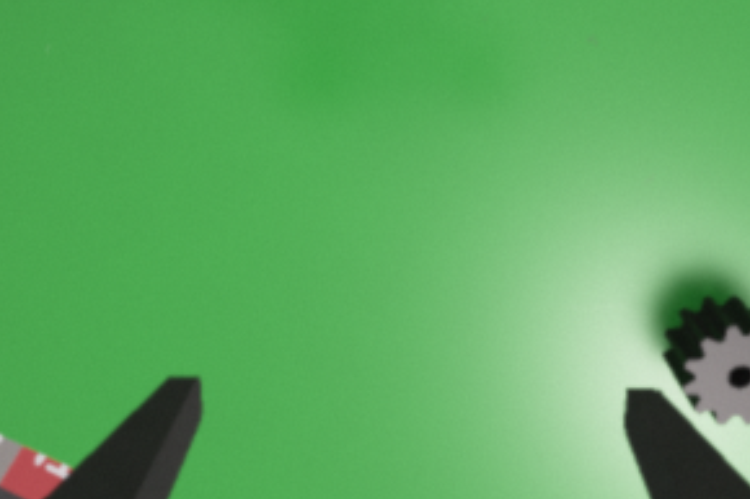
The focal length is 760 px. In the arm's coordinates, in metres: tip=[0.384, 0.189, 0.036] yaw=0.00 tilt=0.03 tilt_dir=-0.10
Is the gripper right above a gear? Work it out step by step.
Gear: at (722, 347)
Spot straight below the gripper: (406, 187)
Offset right in the image ≈ 0.080 m
Offset up in the image ≈ -0.036 m
Image right, in the arm's axes = (cos(yaw), sin(yaw)) = (cos(0.00), sin(0.00)) = (1.000, 0.000)
Image up, in the arm's axes = (-sin(yaw), cos(yaw)) = (0.000, 1.000)
Move = offset right × image right + offset up × image up = 0.080 × (1.000, 0.000) + (-0.036) × (0.000, 1.000) = (0.080, -0.036) m
Target = tip + move = (0.384, 0.189) + (0.080, -0.036) = (0.464, 0.153) m
Length of the move = √(0.080² + (-0.036)²) = 0.088 m
Lined up (within 0.02 m)? 0.088 ≥ 0.02, so no
